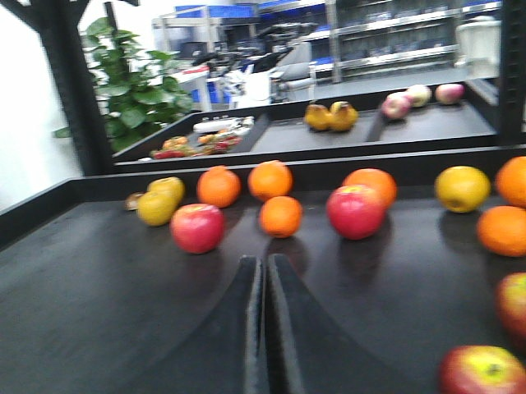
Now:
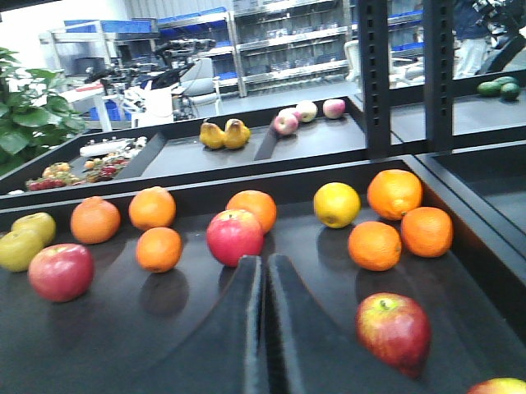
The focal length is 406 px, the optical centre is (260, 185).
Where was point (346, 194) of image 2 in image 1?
[474, 178]
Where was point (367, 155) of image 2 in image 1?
[494, 141]
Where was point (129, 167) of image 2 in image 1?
[240, 143]
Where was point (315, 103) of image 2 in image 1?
[428, 87]
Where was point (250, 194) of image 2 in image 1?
[369, 173]
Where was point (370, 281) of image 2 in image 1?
[500, 266]
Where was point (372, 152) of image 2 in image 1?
[502, 138]
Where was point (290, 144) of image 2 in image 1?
[400, 128]
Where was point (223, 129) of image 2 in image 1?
[329, 111]
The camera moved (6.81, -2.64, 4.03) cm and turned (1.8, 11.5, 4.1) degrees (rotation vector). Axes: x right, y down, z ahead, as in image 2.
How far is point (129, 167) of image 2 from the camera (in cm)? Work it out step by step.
In image 1: (240, 143)
Lens distortion: small
With the camera's turn undone = (240, 143) rotated by (-1.8, -11.5, -4.1) degrees = (154, 159)
Shift in x = 154 - 129 = 25 px
Pixels from centre = 154 - 260 = -106 px
Depth = (focal length * move right - pixels from centre * move ahead) / shift = (406 * 6.81 - (-106) * 4.03) / 25 = (2764.86 - (-427.18)) / 25 = 3192.04 / 25 = 127.7 cm
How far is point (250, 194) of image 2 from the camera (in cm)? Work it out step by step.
In image 1: (369, 173)
Lens distortion: small
With the camera's turn undone = (369, 173) rotated by (-1.8, -11.5, -4.1) degrees = (284, 181)
Shift in x = 284 - 250 = 34 px
Pixels from centre = 284 - 260 = 24 px
Depth = (focal length * move right - pixels from centre * move ahead) / shift = (406 * 6.81 - 24 * 4.03) / 34 = (2764.86 - 96.72) / 34 = 2668.14 / 34 = 78.5 cm
